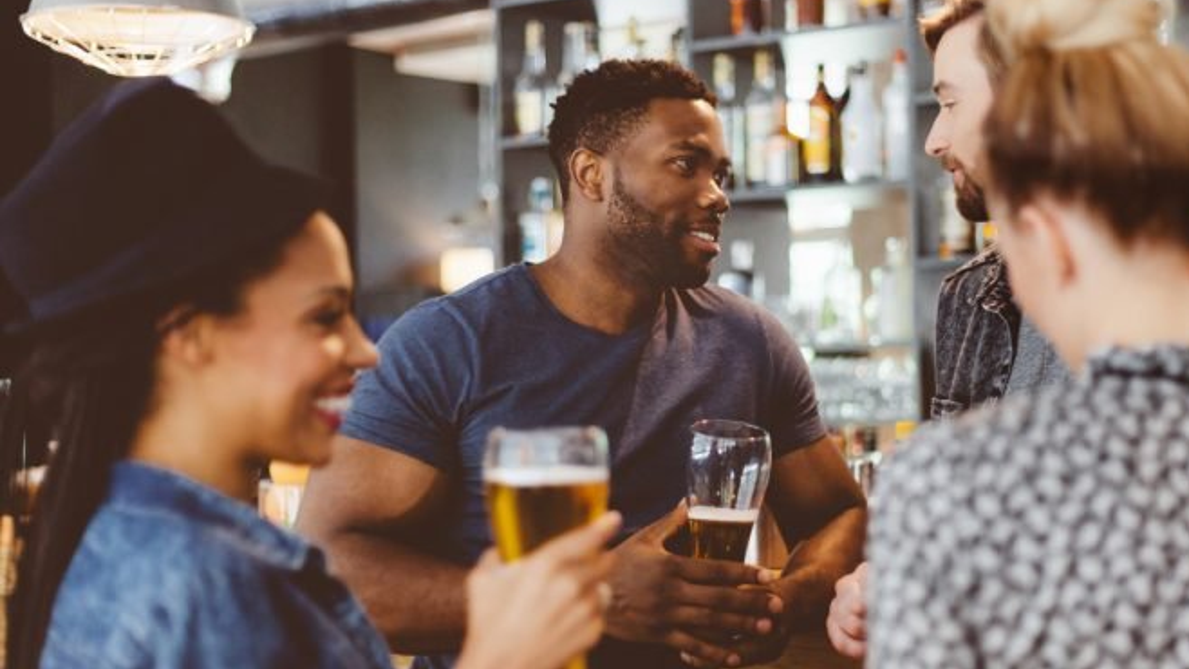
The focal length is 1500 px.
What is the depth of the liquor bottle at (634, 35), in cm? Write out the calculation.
Edges: (632, 16), (632, 59)
Physical span ≈ 13.5 cm
Span in pixels = 59 - 16 = 43 px
Distance from the camera = focal length · physical span / span in pixels = 1500 · 13.5 / 43 = 470.9 cm
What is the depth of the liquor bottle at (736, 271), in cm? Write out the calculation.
Edges: (743, 239), (743, 296)
Physical span ≈ 17.6 cm
Span in pixels = 296 - 239 = 57 px
Distance from the camera = focal length · physical span / span in pixels = 1500 · 17.6 / 57 = 463.2 cm
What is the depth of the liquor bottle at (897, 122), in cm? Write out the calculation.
Edges: (897, 48), (897, 180)
Physical span ≈ 38.3 cm
Span in pixels = 180 - 48 = 132 px
Distance from the camera = focal length · physical span / span in pixels = 1500 · 38.3 / 132 = 435.2 cm
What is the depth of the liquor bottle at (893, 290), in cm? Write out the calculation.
Edges: (891, 236), (890, 344)
Physical span ≈ 32.8 cm
Span in pixels = √((891 - 890)² + (344 - 236)²) = 108 px
Distance from the camera = focal length · physical span / span in pixels = 1500 · 32.8 / 108 = 455.6 cm
